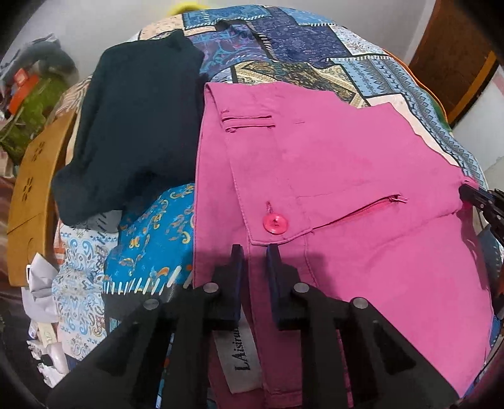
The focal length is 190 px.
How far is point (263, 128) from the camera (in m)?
0.160
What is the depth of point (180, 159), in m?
0.154
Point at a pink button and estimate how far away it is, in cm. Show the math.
Location: (275, 222)
Edge pixels: (266, 215), (284, 232)
Size in pixels = sqrt((284 - 266)**2 + (232 - 215)**2) = 25 px
Real size ~ 1.5 cm
Distance = focal length * real size / size in pixels = 190 * 1.5 / 25 = 11.4 cm
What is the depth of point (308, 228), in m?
0.118
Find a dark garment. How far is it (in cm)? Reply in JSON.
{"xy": [135, 126], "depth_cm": 16.7}
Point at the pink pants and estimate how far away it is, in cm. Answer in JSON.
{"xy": [346, 164], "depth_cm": 15.5}
